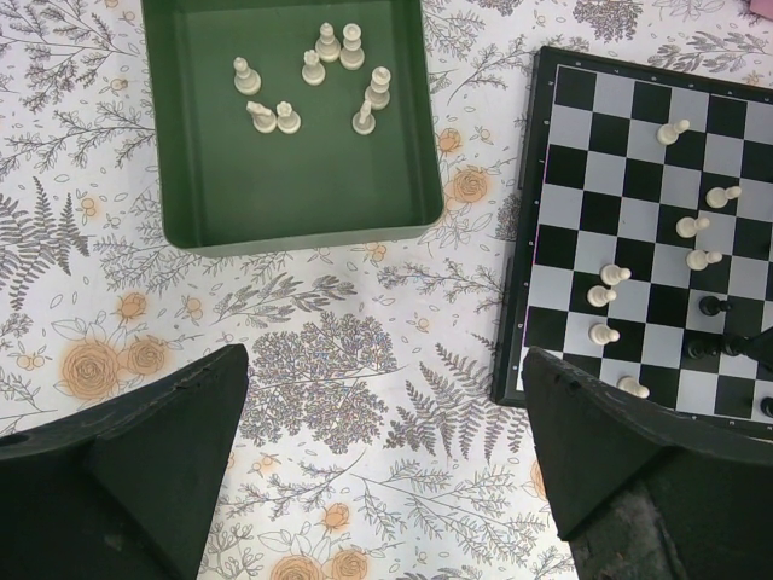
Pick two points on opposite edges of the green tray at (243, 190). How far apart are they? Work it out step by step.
Actual size ≈ 18.8 cm
Edges: (157, 130), (429, 105)
Size in the image = √((429 - 157)² + (130 - 105)²) = 273 px
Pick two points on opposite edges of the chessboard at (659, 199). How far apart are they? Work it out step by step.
Actual size ≈ 24.6 cm
Edges: (637, 378), (675, 72)
Size in the image = √((675 - 637)² + (378 - 72)²) = 308 px
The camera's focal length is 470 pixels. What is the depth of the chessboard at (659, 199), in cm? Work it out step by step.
Depth = focal length × actual size / size in the image = 470 × 24.6 / 308 = 37.5 cm
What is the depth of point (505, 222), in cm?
37.6
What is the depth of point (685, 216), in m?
0.365
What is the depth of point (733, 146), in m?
0.375
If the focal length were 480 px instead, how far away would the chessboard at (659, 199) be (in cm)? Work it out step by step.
Depth = focal length × actual size / size in the image = 480 × 24.6 / 308 = 38.3 cm
